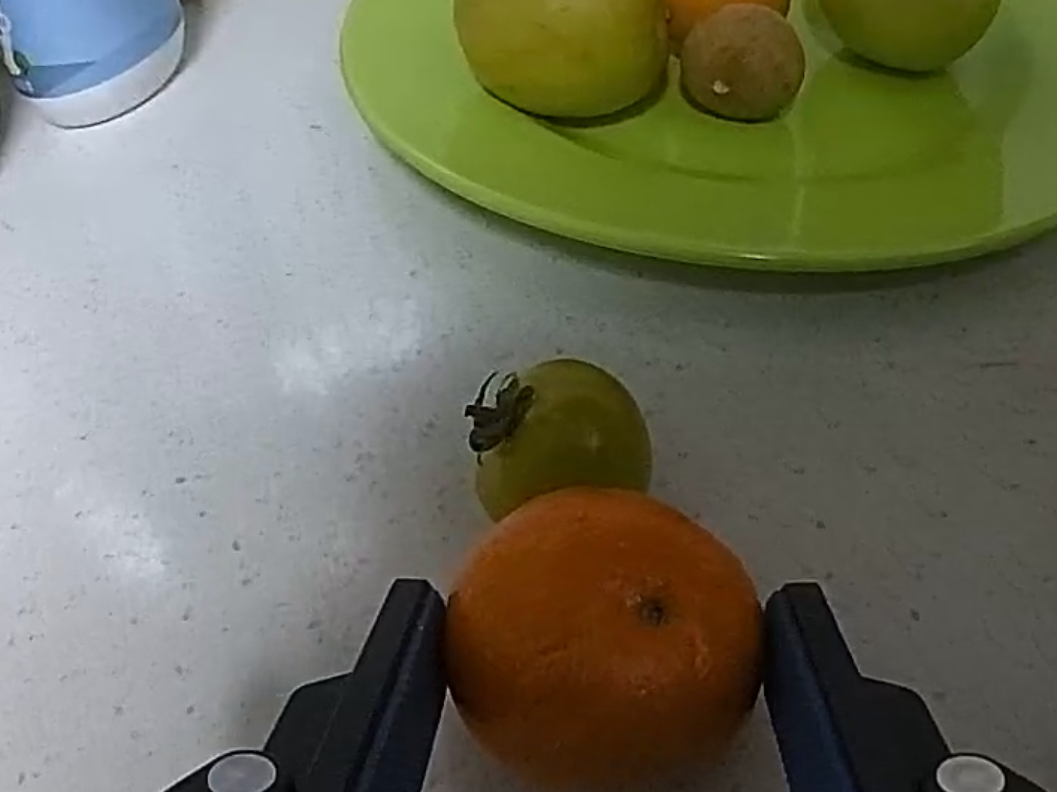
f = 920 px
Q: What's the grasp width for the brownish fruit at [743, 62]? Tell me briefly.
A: Looks like 1.1 in.
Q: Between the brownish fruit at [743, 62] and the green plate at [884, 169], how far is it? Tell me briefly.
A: Around 1.6 in.
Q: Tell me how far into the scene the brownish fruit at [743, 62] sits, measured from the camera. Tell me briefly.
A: That's 7.8 in.
